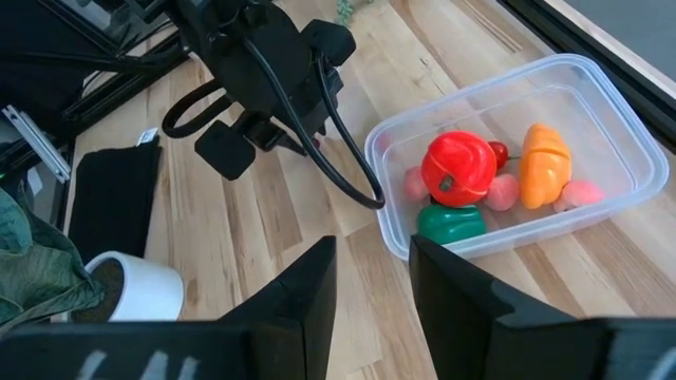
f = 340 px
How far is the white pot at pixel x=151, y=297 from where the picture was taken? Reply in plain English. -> From where the picture was taken, the white pot at pixel x=151, y=297 is about 36.7 centimetres away.
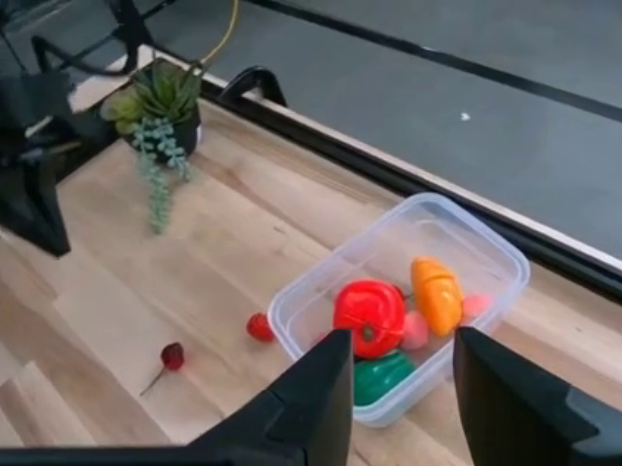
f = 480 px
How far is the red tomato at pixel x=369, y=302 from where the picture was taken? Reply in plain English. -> From where the picture was taken, the red tomato at pixel x=369, y=302 is about 36.1 centimetres away.
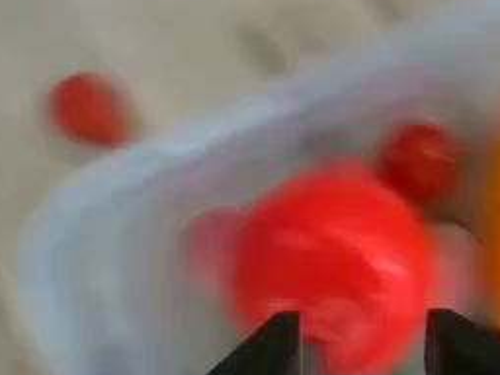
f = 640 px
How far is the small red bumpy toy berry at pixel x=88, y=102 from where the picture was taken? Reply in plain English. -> From where the picture was taken, the small red bumpy toy berry at pixel x=88, y=102 is about 21.9 centimetres away.
